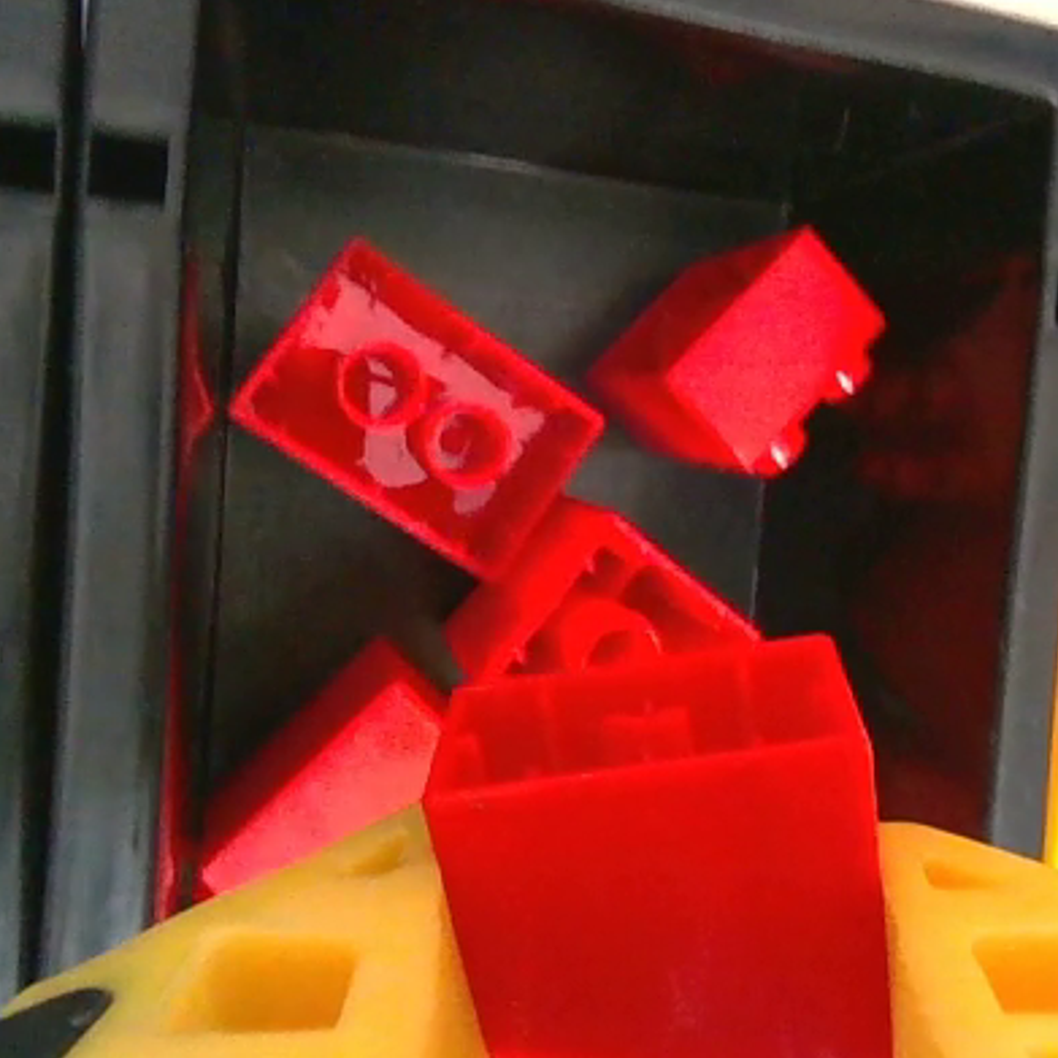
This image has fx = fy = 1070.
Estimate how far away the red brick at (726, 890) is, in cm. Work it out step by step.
Actual size ≈ 3.0 cm
Endpoints: (450, 912), (878, 878)
Apparent size = √((878 - 450)² + (912 - 878)²) = 429 px
Distance from the camera = focal length × actual size / apparent size = 1070 × 3.0 / 429 = 7.5 cm
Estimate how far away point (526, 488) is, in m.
0.170
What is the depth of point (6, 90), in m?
0.097
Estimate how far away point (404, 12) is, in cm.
12.3
